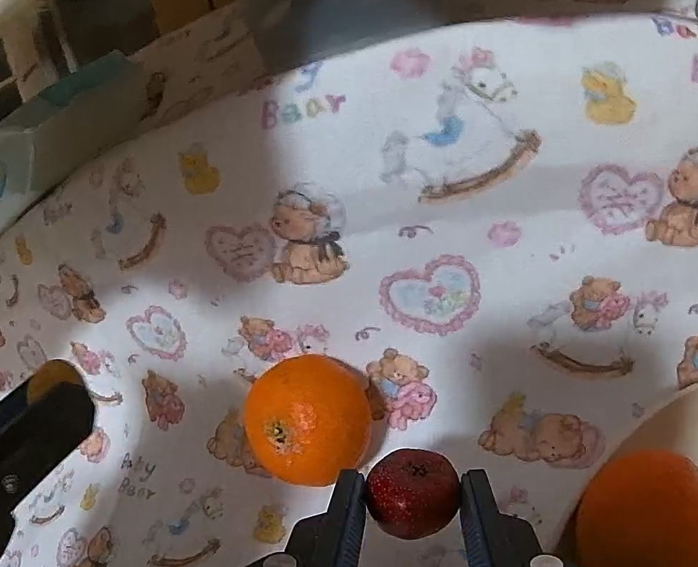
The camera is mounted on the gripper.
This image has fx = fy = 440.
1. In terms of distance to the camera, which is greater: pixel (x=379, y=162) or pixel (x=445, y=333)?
Pixel (x=445, y=333) is the farther one.
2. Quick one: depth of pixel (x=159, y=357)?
Somewhere near 20.6 centimetres.
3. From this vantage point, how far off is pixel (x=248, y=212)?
Around 15.1 centimetres.
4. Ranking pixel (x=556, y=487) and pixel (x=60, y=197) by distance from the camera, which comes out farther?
That would be pixel (x=60, y=197).
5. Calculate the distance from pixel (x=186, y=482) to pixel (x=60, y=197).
It's about 15.0 centimetres.
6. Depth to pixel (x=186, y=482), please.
That's 18.9 centimetres.
